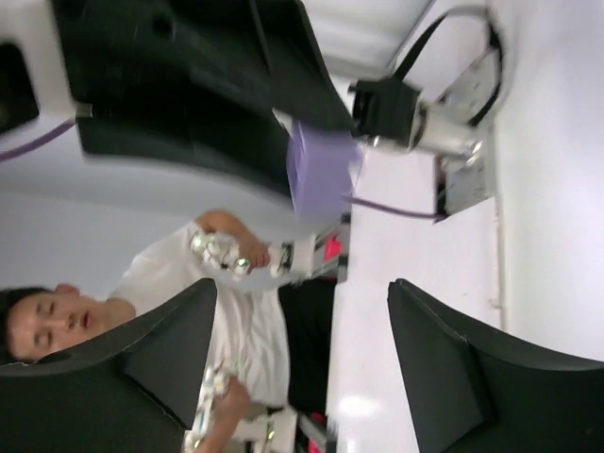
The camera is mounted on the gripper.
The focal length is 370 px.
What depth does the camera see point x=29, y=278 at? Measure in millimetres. About 2060 millimetres from the camera.
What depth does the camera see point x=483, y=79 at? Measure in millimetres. About 465 millimetres from the camera.
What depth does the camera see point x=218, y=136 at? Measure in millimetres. About 179 millimetres from the camera.
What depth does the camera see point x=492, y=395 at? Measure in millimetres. About 69 millimetres from the camera.
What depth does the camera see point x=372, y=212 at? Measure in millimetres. About 799 millimetres from the camera.
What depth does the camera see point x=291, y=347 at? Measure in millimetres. About 1088 millimetres from the camera.
